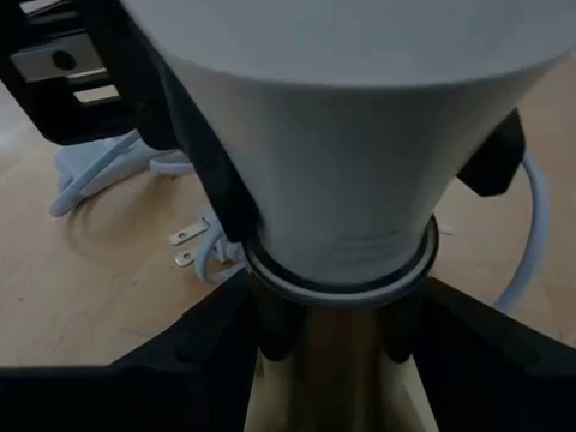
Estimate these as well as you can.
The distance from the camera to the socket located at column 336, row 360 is 8.6 cm.
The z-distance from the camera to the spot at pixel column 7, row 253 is 18.9 cm.
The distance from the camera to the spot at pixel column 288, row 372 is 9.6 cm.
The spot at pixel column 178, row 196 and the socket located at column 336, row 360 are 15.4 cm apart.
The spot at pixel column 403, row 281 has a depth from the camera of 7.1 cm.
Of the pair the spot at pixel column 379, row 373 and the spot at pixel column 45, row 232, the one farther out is the spot at pixel column 45, row 232.
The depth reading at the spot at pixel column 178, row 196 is 21.6 cm.
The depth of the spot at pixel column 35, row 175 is 24.1 cm.
